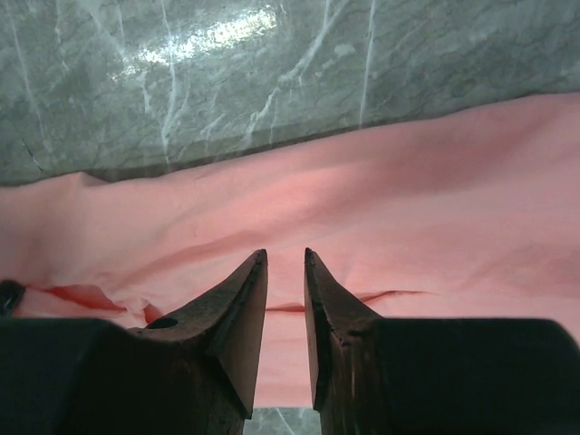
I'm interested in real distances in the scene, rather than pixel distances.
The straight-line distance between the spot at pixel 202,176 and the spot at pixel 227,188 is 1.5 cm.
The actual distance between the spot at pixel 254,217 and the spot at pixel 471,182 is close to 12.1 cm.
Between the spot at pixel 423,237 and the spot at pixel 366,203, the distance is 4.0 cm.
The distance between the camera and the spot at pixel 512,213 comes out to 19.2 cm.
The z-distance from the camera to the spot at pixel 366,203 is 20.2 cm.
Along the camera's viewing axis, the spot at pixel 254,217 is 20.9 cm out.
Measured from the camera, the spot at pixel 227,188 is 20.2 cm away.
